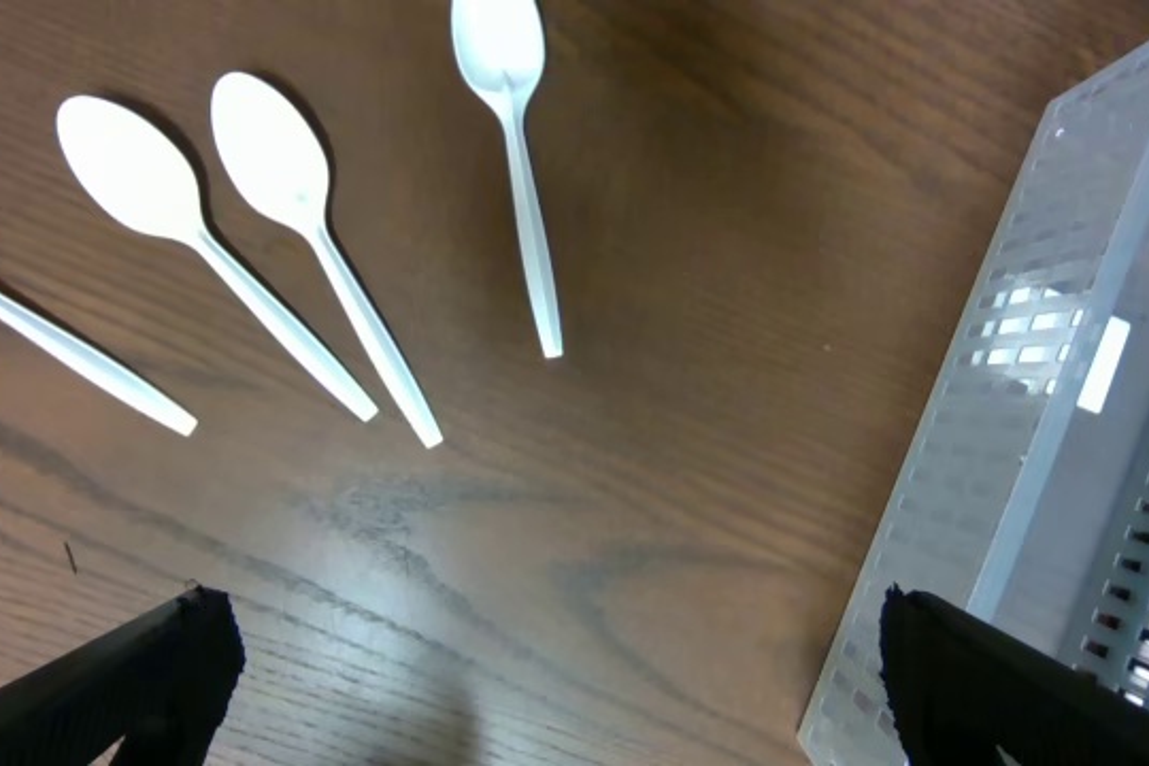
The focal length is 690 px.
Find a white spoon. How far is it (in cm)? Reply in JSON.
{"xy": [132, 171], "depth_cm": 27.5}
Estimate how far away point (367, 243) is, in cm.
29.1
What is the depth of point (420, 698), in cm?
29.6
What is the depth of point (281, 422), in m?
0.289
